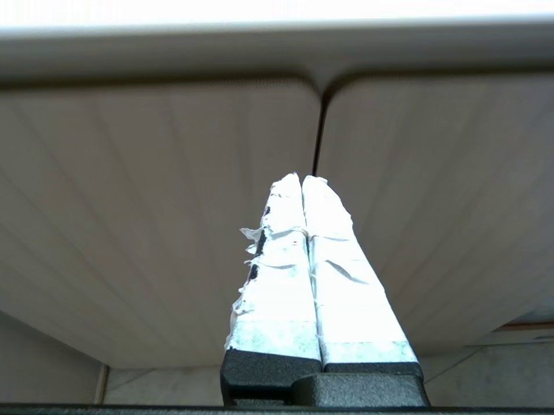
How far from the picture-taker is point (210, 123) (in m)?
0.210

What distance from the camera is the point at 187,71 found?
18.2cm

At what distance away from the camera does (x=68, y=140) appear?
0.215 metres

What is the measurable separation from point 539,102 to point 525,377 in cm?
85.0

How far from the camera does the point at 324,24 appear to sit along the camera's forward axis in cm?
17.0

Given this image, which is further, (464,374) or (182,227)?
(464,374)

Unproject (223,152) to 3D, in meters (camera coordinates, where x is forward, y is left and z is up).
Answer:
(0.231, 0.033, 0.034)

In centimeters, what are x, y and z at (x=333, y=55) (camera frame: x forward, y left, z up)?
(18.1, -2.7, 7.3)

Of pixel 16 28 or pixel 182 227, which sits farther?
pixel 182 227

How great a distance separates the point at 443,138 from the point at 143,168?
19.0cm

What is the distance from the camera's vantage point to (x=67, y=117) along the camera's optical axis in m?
0.201

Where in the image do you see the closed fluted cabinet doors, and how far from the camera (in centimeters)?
[131,219], 29.2 centimeters

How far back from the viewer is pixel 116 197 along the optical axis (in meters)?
0.265

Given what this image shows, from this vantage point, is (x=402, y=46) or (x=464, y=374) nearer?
(x=402, y=46)

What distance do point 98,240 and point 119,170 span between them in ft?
0.338

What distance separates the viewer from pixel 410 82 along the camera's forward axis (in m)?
0.196

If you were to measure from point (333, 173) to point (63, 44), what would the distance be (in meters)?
0.170

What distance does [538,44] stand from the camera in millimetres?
183
